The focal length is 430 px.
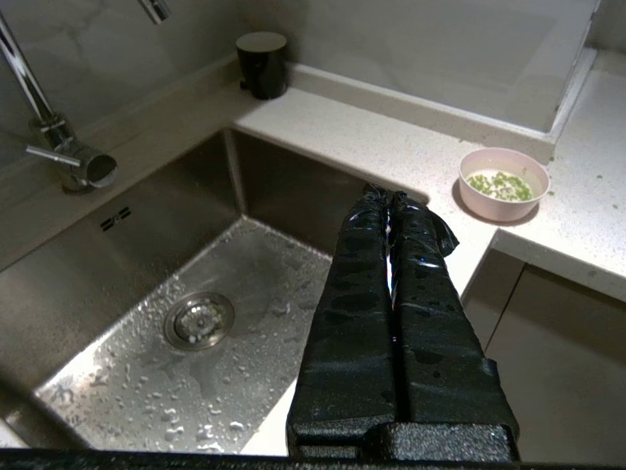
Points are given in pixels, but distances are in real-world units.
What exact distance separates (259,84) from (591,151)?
1.880 feet

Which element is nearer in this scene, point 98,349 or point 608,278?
point 608,278

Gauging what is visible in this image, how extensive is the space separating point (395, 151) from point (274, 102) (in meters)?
0.259

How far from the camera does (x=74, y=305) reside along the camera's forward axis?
2.114 ft

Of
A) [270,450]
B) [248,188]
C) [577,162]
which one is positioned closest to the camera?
[270,450]

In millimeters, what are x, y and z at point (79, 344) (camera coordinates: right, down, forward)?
(-358, 169, 678)

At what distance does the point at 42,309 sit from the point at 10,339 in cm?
5.1

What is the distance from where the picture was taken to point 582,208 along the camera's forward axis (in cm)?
56.3

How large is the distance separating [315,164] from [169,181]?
0.238 metres

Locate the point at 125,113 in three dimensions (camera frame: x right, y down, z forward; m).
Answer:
(-0.301, -0.196, 0.712)

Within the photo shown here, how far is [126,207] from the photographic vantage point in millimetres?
660

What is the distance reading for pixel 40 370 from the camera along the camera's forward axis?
634 mm

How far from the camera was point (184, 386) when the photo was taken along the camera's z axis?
644 mm

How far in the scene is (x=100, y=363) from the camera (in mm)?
670

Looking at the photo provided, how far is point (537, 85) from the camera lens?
1.924ft

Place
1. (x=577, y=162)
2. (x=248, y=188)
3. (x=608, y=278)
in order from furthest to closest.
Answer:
(x=248, y=188) > (x=577, y=162) > (x=608, y=278)

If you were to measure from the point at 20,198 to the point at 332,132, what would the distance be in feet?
1.533

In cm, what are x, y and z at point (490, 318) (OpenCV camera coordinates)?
(29.4, 13.9, 68.3)

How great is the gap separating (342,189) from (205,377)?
0.360 m

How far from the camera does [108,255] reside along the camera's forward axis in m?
0.664

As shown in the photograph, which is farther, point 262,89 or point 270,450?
point 262,89

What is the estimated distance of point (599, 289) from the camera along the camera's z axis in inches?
20.04
